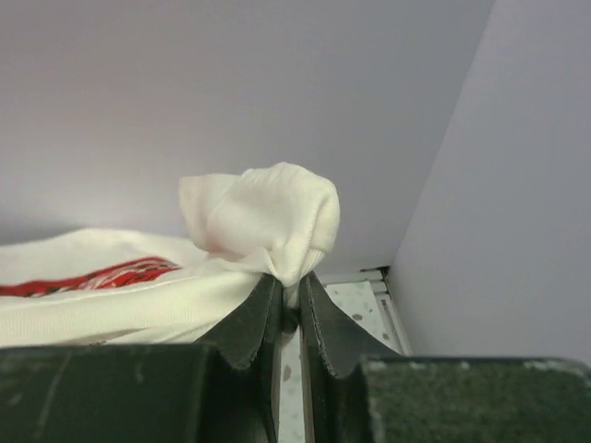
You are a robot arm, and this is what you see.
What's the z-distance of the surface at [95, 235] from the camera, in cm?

61 cm

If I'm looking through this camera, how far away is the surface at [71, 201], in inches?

23 in

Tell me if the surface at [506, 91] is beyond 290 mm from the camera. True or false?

True

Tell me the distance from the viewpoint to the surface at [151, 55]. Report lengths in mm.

455 mm

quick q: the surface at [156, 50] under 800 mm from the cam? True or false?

True

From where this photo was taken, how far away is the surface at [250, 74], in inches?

19 in

